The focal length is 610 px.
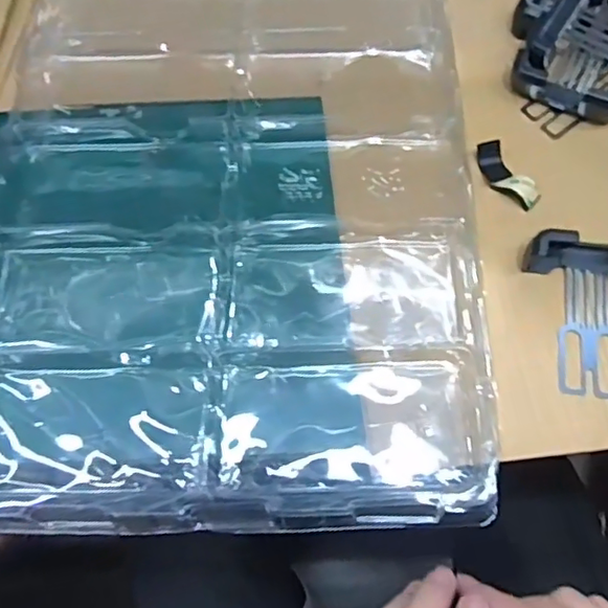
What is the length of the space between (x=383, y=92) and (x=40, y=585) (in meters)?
0.97

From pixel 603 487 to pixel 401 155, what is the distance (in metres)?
0.82

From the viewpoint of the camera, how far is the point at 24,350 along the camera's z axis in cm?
45.2

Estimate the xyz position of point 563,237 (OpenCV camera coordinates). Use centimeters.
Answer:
(19.1, -4.9, 43.1)

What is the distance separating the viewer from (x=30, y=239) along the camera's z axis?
48.4 centimetres

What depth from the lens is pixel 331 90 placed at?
20.90 inches

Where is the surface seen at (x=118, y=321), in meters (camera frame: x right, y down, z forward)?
(-0.135, 0.013, 0.460)

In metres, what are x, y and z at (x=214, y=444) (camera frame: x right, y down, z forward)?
(-0.058, 0.094, 0.414)

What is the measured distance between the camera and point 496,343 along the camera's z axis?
44.0 centimetres

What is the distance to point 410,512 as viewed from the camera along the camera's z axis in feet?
1.19

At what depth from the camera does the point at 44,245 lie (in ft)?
1.59

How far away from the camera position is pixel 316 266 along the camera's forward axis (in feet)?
1.52

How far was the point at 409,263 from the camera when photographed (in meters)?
0.46

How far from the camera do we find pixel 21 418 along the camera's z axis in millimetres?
436

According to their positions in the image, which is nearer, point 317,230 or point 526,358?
point 526,358

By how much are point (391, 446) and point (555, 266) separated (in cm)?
18.8

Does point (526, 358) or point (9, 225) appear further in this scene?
point (9, 225)

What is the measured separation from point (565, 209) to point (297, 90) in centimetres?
24.9

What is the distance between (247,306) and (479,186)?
0.691 feet

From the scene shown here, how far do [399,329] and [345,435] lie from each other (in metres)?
0.09
